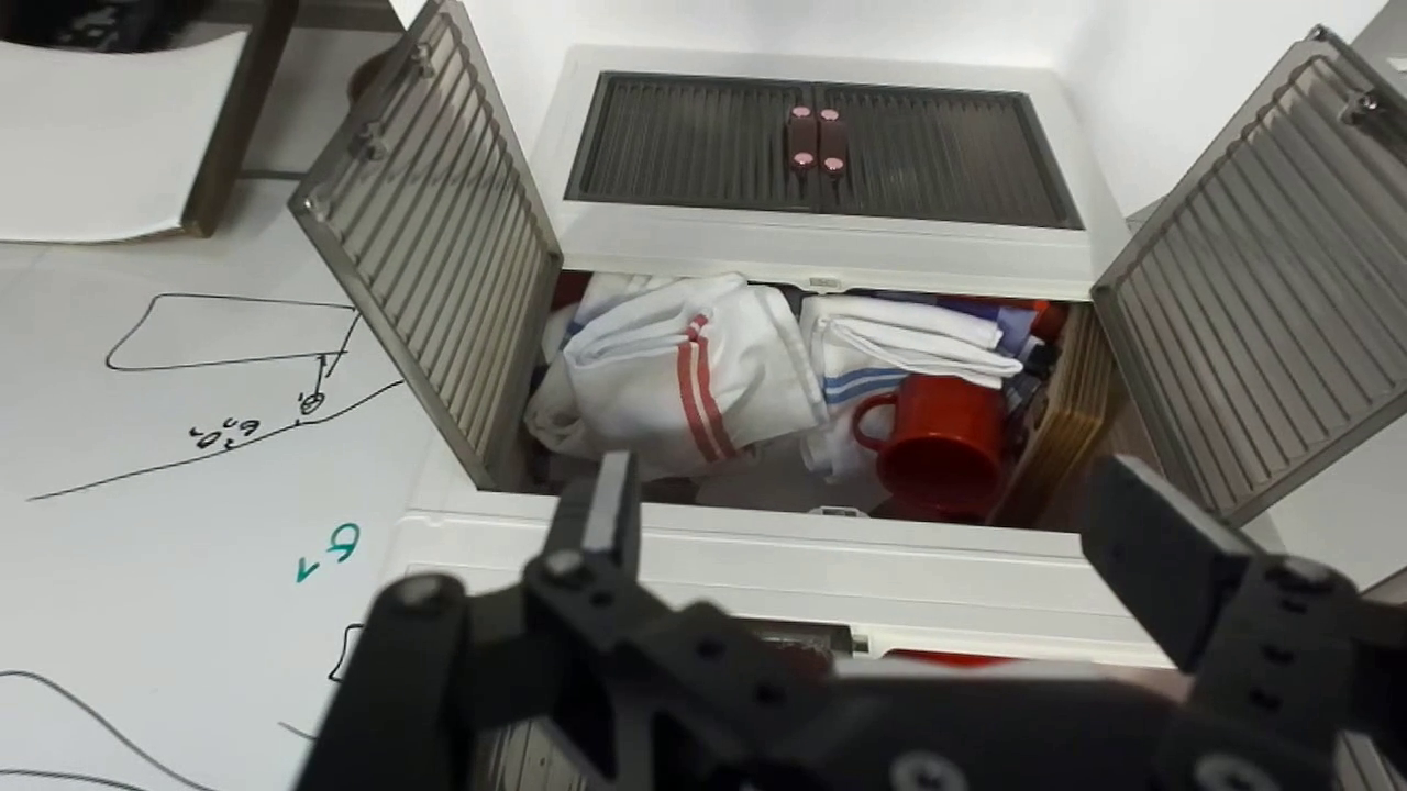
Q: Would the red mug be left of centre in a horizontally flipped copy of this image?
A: yes
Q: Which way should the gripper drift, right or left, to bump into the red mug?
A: right
